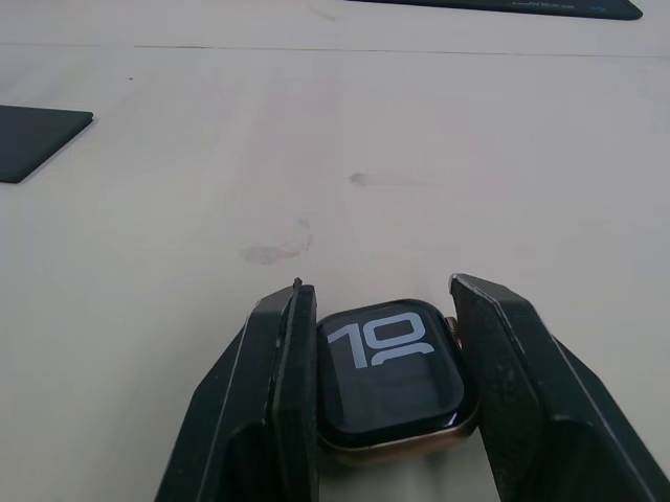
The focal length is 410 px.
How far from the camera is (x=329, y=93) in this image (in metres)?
0.21

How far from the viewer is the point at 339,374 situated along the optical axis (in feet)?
0.30

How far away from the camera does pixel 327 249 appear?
12.6 centimetres

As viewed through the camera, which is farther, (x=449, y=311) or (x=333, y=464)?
(x=449, y=311)

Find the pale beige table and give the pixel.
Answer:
(419, 146)

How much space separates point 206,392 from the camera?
0.06m

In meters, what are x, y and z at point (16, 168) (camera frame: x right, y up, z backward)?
(-0.121, 0.030, -0.155)

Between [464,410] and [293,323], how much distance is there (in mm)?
37

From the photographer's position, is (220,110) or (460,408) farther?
(220,110)

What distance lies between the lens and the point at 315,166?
0.523 ft

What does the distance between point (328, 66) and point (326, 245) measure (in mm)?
146

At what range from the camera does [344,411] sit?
0.08 meters

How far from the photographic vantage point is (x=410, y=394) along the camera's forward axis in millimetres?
83

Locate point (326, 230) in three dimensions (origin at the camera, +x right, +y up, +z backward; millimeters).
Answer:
(-3, 6, -133)

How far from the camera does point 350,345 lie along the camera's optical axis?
0.10 meters

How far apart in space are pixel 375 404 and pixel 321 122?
0.14 metres

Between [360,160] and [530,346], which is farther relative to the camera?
[360,160]

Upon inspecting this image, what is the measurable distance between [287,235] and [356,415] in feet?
0.22
